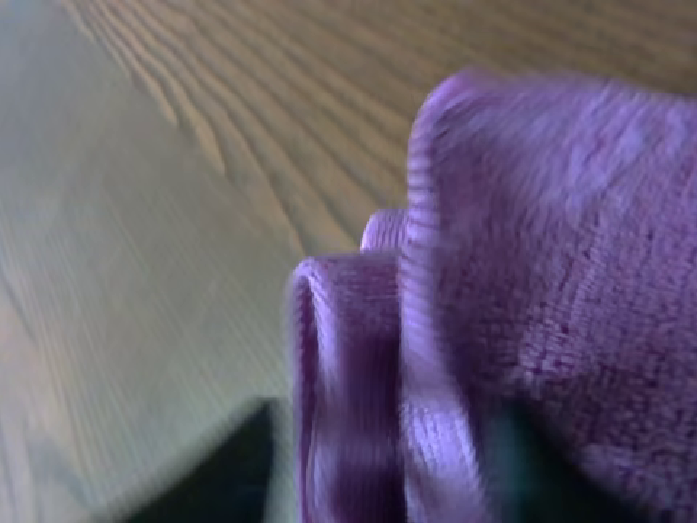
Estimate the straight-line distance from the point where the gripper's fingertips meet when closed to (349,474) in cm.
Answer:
3.2

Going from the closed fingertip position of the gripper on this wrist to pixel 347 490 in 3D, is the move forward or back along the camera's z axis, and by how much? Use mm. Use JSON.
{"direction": "forward", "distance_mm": 24}

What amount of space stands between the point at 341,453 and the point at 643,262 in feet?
0.279

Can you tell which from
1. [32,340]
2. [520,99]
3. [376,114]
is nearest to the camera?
[520,99]

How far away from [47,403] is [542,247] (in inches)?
12.65

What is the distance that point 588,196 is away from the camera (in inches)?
4.18

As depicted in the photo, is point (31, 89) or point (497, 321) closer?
point (497, 321)

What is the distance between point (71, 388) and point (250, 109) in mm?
199

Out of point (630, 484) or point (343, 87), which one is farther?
point (343, 87)

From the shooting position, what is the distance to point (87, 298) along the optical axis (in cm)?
30.0

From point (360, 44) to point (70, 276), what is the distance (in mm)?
245

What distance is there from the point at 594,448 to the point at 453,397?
3.2 cm

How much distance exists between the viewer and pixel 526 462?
0.067m

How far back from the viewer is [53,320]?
323 mm

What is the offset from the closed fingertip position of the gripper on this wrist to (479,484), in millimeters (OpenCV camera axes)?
(21, 13, 4)

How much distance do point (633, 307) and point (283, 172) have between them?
0.505 ft

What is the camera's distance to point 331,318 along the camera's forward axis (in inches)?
4.71

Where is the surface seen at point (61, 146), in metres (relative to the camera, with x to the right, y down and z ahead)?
(-0.214, -0.087, 0.366)

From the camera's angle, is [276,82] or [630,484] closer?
[630,484]

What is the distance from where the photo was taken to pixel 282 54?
22.9 cm

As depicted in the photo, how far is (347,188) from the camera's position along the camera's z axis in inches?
7.42

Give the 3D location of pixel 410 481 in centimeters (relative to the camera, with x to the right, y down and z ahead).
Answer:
(1.5, 5.3, 11.3)

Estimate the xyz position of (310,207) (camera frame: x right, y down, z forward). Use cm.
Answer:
(-1.6, -2.3, 19.9)

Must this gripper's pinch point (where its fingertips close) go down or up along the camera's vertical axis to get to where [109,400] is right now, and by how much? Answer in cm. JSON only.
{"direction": "down", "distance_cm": 4.1}

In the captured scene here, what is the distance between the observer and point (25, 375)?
13.12 inches

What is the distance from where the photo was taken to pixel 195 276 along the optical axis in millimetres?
238

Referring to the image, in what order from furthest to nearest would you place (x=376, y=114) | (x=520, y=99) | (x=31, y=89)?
(x=31, y=89) → (x=376, y=114) → (x=520, y=99)
